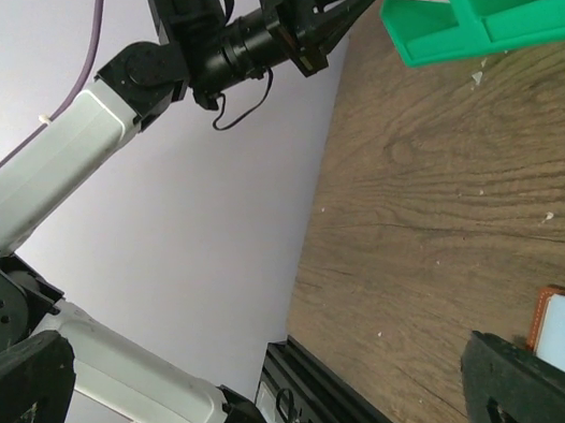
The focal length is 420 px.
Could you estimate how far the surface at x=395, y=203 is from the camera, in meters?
~0.473 meters

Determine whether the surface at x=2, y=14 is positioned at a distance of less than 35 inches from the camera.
yep

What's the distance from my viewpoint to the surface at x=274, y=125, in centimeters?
~76.3 centimeters

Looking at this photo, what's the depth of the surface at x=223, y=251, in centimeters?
~73.4 centimeters

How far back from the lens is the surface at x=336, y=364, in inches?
~20.2 inches

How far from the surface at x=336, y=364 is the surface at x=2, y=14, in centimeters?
~71.9 centimeters

